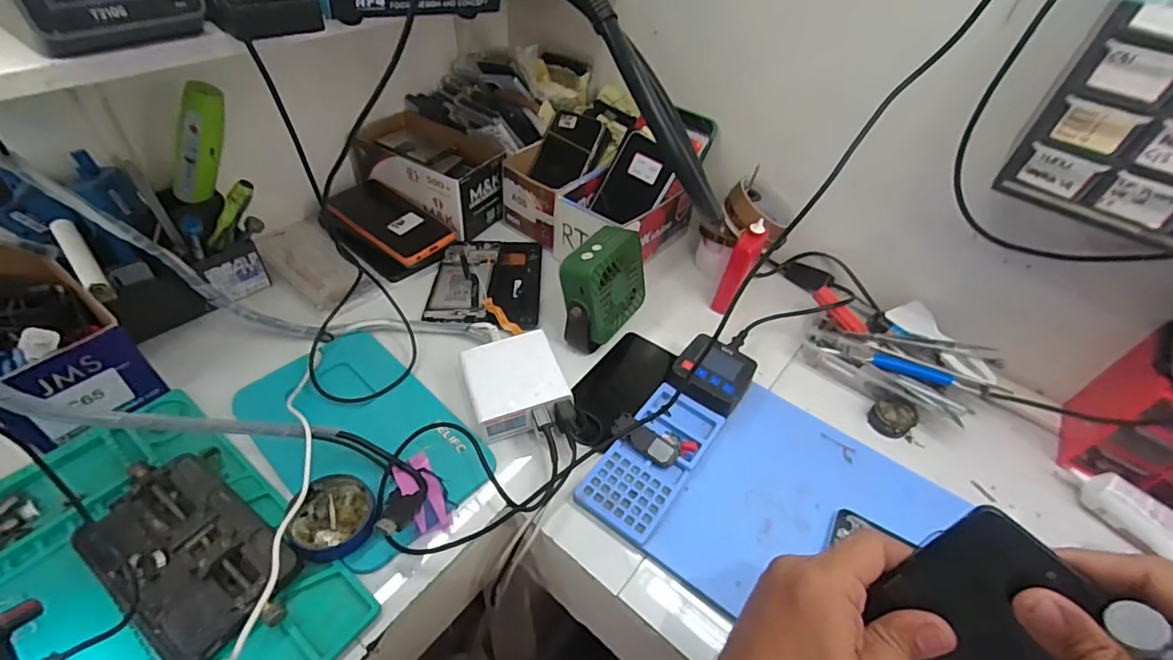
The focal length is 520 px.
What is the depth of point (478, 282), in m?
0.60
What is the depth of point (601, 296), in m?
0.52
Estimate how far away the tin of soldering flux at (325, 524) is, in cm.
39.7
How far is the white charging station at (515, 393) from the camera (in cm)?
49.0
